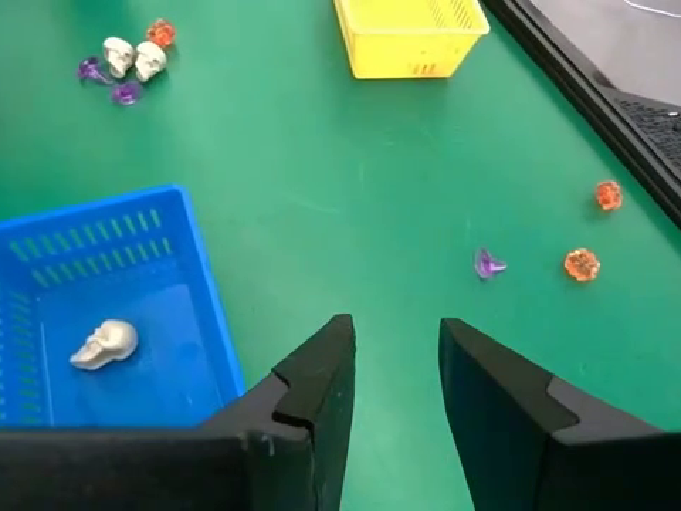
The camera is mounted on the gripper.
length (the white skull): 3.3 centimetres
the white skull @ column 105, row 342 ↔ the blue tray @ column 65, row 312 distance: 4.5 centimetres
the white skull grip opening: 1.9 centimetres
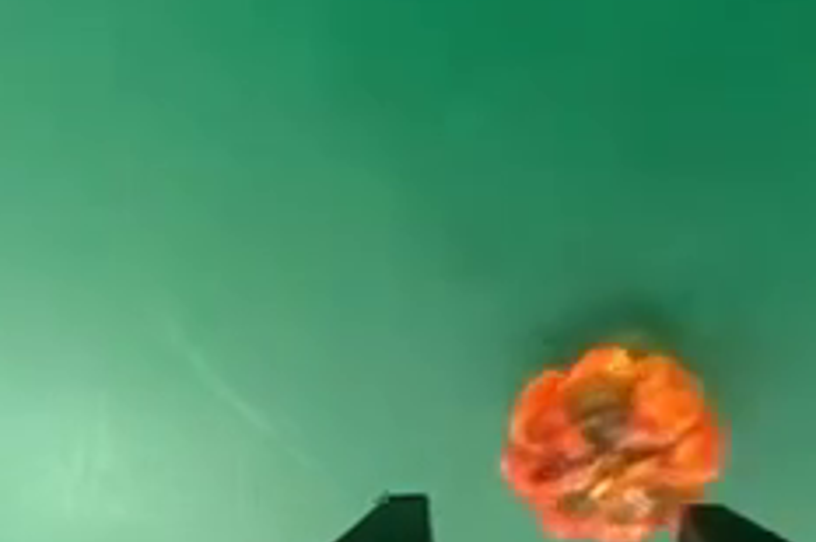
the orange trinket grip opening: 2.1 centimetres
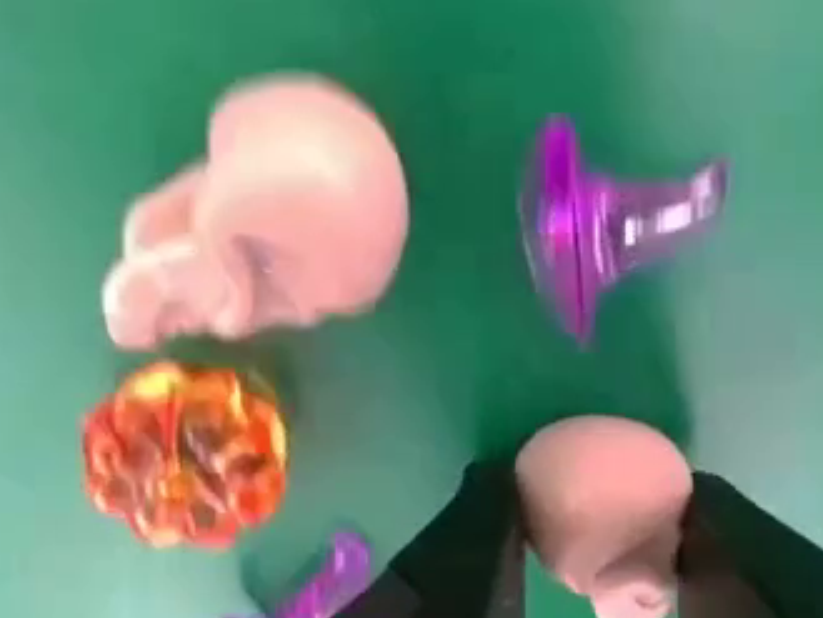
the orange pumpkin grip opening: 2.1 centimetres
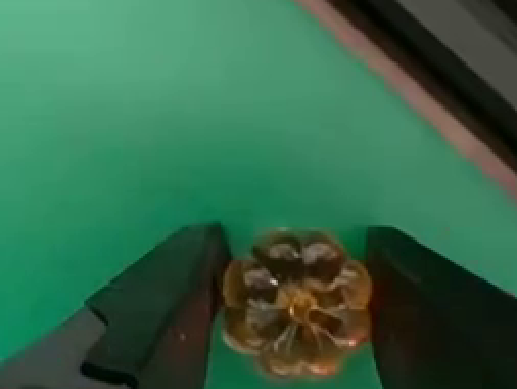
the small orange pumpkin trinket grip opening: 2.2 centimetres
